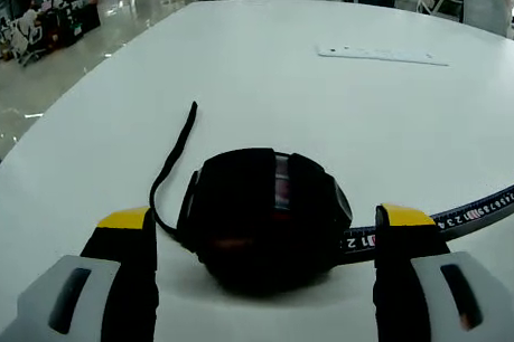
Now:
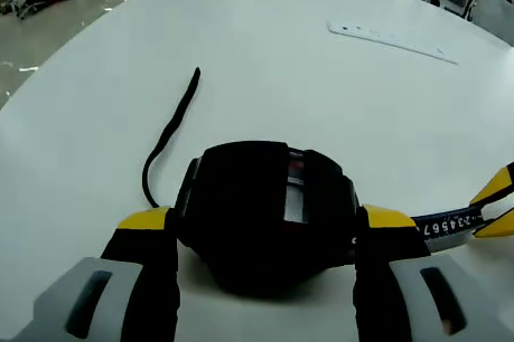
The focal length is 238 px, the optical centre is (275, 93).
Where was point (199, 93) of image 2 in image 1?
[198, 123]
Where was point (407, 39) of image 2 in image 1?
[397, 50]
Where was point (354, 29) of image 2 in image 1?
[343, 50]
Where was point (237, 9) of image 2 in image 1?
[231, 44]
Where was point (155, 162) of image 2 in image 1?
[160, 186]
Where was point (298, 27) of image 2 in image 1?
[289, 54]
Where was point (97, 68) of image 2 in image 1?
[103, 108]
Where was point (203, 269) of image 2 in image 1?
[209, 281]
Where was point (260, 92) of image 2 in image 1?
[256, 117]
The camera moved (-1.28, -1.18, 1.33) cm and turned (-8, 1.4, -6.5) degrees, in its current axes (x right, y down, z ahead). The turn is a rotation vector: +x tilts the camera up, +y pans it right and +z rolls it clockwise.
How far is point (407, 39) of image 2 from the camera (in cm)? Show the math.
Match in image 1: (397, 50)
Lens distortion: too large to triangulate
Estimated depth ≈ 42.4 cm
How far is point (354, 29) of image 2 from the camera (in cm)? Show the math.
Match in image 1: (343, 50)
Lens distortion: too large to triangulate
Estimated depth ≈ 41.2 cm
